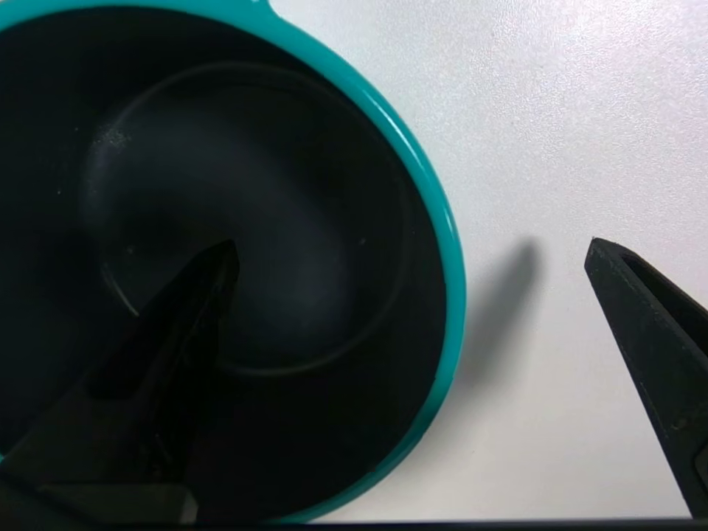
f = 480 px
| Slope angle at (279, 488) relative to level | 90 deg |
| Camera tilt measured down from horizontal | 71 deg |
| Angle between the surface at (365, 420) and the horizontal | 88 deg |
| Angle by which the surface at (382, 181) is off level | 3 deg |
